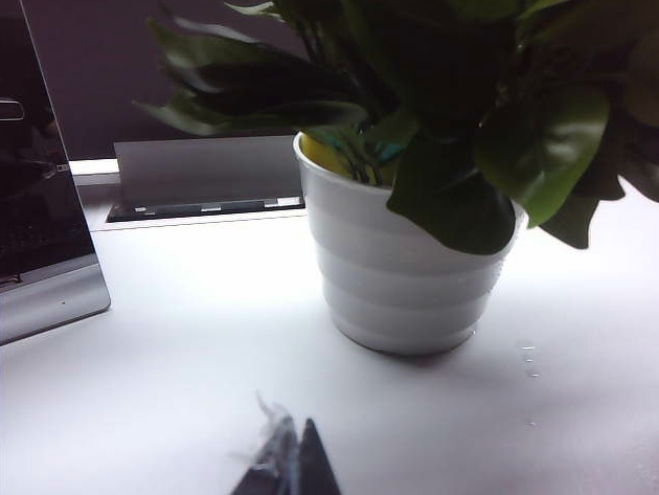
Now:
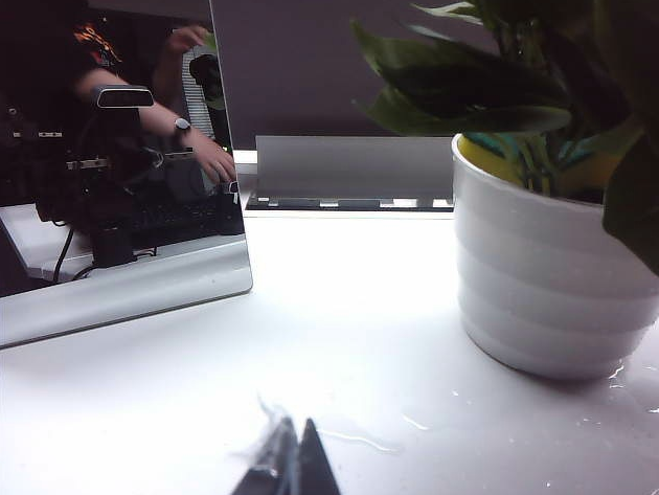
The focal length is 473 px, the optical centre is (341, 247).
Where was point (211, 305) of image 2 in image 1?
[67, 327]
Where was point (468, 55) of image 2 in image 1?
[262, 55]
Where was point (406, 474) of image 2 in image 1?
hidden
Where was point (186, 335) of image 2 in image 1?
[36, 364]
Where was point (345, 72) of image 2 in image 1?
hidden
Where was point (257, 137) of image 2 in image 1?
[116, 144]
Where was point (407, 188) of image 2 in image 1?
[283, 188]
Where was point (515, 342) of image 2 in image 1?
[373, 326]
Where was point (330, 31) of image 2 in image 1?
[182, 34]
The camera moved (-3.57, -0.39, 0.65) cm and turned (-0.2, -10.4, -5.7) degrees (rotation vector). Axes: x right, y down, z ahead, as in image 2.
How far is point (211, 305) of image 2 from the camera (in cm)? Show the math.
In image 1: (67, 327)
Lens distortion: small
Without the rotation = (67, 327) rotated by (0.2, 10.4, 5.7) degrees = (166, 298)
Parallax in x = 166 - 211 = -45 px
Pixels from centre = 166 - 341 = -175 px
Depth = (focal length * move right - pixels from centre * move ahead) / parallax = (473 * (-3.57) - (-175) * 0.65) / (-45) = (-1688.61 - (-113.75)) / (-45) = -1574.86 / (-45) = 35.0 cm
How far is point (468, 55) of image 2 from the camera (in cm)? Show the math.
In image 1: (262, 55)
Lens distortion: small
Without the rotation = (262, 55) rotated by (0.2, 10.4, 5.7) degrees = (368, 52)
Parallax in x = 368 - 468 = -100 px
Pixels from centre = 368 - 341 = 27 px
Depth = (focal length * move right - pixels from centre * move ahead) / parallax = (473 * (-3.57) - 27 * 0.65) / (-100) = (-1688.61 - 17.55) / (-100) = -1706.16 / (-100) = 17.1 cm
